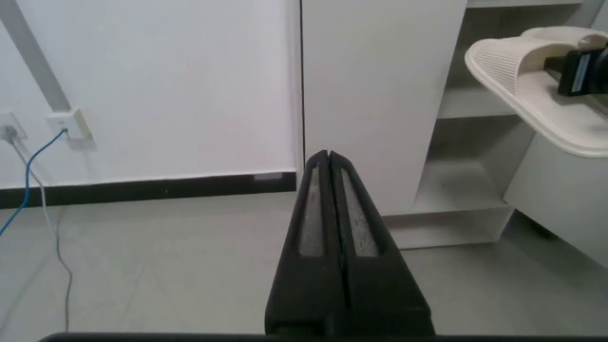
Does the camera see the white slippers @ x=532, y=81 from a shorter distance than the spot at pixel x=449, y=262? yes
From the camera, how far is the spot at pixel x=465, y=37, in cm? approximately 62.0 cm
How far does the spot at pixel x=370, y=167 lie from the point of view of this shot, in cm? approximately 53.4 cm
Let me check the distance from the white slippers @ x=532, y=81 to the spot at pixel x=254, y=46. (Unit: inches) approximately 18.8 in
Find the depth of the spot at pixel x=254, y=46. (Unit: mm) approximately 616 mm
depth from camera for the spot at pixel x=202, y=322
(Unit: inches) approximately 22.6 in
